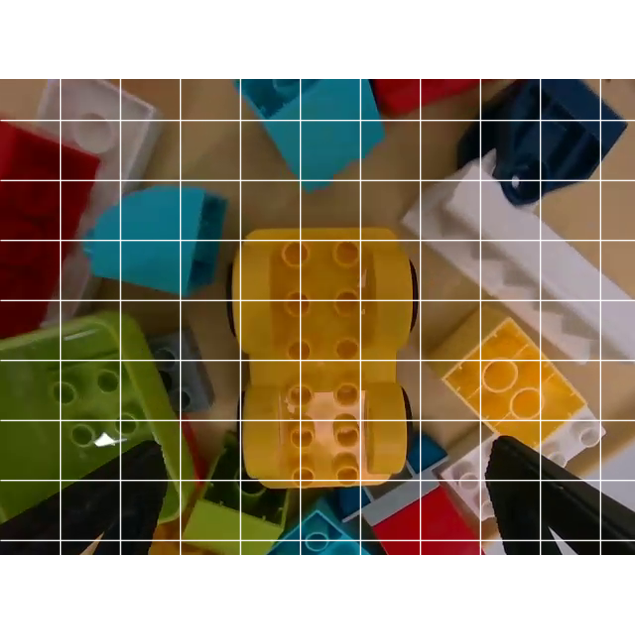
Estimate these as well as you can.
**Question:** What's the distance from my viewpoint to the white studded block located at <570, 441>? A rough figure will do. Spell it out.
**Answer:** sixteen centimetres

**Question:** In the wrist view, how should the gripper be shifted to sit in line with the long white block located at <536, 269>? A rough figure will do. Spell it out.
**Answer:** six centimetres right; four centimetres up

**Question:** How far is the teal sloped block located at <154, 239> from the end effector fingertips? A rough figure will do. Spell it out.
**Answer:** eight centimetres

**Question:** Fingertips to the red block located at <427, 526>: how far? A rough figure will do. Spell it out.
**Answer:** eight centimetres

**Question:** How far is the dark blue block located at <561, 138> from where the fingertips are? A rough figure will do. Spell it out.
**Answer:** eleven centimetres

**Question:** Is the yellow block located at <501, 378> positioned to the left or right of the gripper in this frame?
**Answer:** right

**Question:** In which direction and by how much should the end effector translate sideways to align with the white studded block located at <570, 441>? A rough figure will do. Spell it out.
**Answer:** ten centimetres right

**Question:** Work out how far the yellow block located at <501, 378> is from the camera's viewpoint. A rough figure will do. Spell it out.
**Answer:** fourteen centimetres

